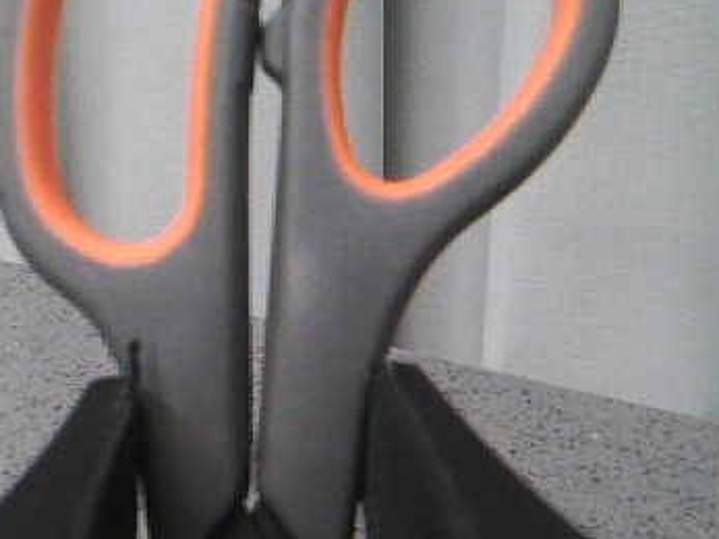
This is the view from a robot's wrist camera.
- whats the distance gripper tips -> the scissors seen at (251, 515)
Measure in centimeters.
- 1.1 cm
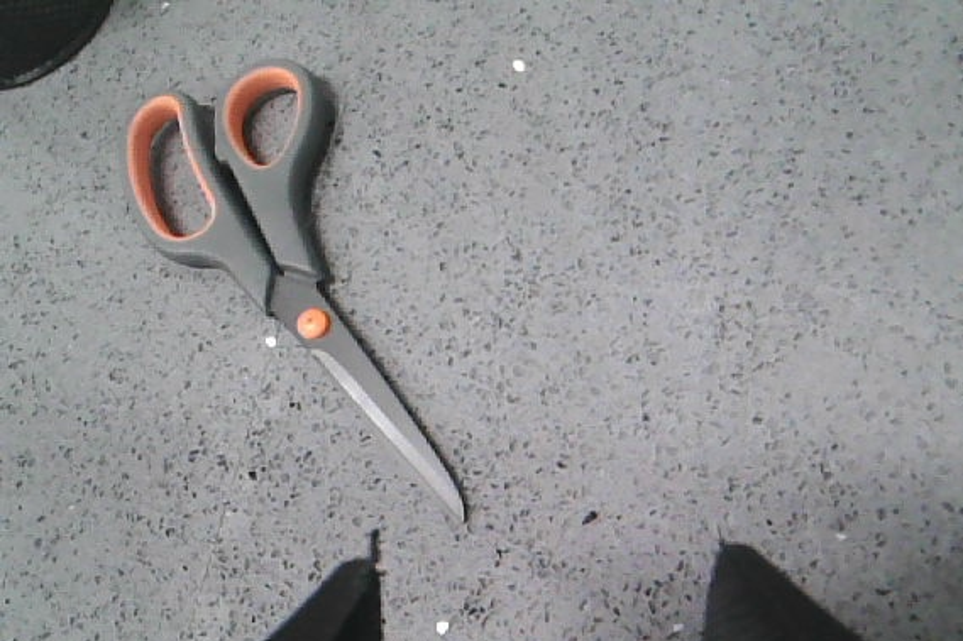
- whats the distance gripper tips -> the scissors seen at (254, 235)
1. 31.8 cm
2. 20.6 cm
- 2
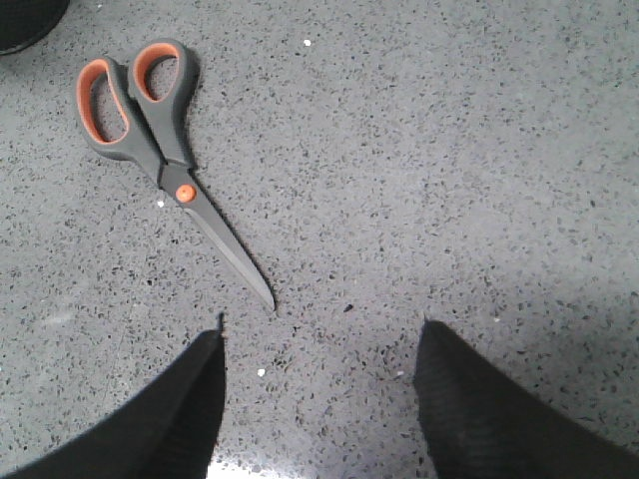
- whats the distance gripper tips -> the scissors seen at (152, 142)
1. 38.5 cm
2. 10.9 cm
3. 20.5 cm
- 3
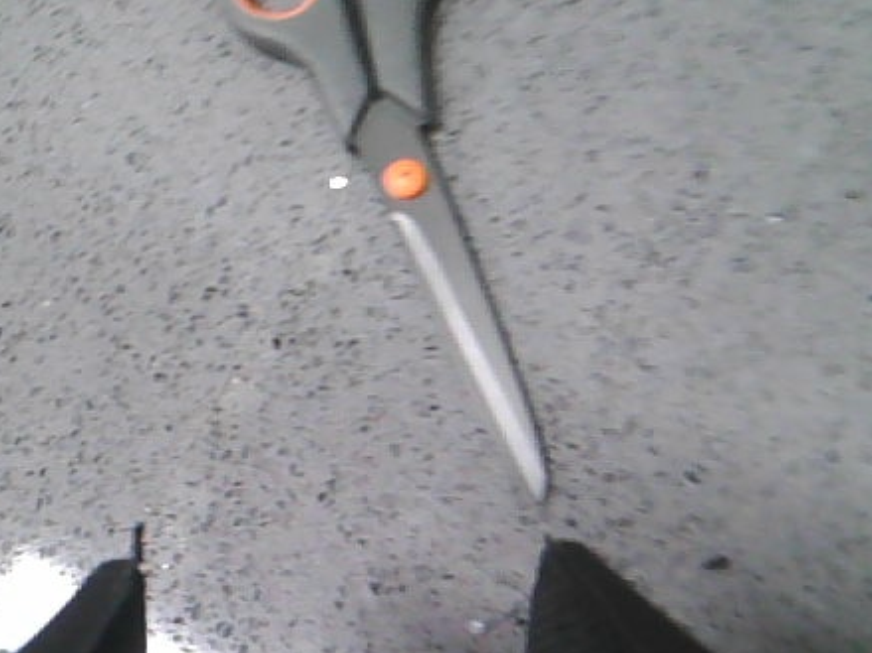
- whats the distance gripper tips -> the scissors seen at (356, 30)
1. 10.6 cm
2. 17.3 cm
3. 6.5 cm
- 2
